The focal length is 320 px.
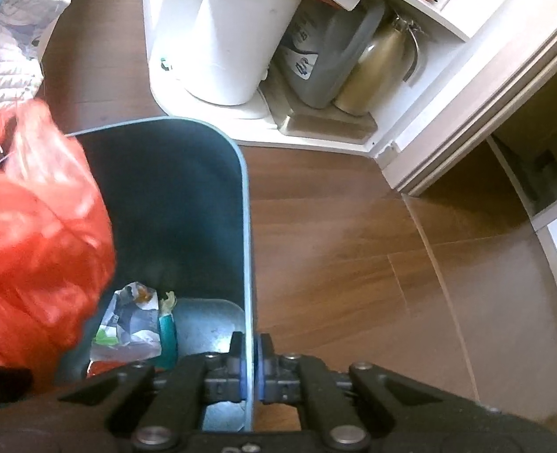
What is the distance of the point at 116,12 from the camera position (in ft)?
2.40

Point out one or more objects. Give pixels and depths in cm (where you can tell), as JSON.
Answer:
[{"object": "brass-coloured flask", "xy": [374, 73], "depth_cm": 63.9}, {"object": "grey jug", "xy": [325, 55], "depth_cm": 58.2}, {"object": "red bag", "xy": [16, 245], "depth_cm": 10.2}, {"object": "brown wooden floor", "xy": [369, 250], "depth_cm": 64.5}, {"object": "white cylindrical container", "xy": [233, 38], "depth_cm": 52.9}, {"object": "bin", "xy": [171, 192]}]

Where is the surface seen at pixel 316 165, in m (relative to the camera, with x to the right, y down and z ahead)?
(0.084, -0.134, 0.703)

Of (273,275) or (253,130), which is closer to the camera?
(273,275)

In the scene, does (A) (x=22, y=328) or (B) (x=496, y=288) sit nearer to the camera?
(A) (x=22, y=328)

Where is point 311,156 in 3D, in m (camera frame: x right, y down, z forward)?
(0.075, -0.157, 0.712)

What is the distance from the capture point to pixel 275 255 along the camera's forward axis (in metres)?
0.55

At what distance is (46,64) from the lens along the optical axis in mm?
547

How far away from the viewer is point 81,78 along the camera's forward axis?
0.56 metres

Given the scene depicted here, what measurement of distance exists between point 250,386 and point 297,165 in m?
0.62

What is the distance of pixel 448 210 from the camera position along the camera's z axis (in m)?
0.86

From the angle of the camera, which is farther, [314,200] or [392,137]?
[392,137]

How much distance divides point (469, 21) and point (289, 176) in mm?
531

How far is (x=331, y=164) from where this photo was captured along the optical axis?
0.73 metres

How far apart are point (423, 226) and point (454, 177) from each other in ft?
1.19

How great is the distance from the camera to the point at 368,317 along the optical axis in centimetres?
56.6

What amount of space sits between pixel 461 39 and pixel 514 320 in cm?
81.4

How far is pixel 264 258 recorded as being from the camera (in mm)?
536
